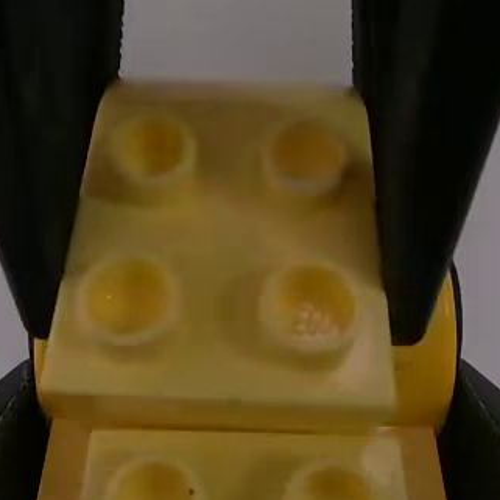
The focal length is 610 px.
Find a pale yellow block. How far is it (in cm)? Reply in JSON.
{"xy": [159, 486], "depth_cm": 5.8}
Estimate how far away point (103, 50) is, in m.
0.082
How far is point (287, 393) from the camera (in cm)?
6.1
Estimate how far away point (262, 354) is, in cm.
6.3
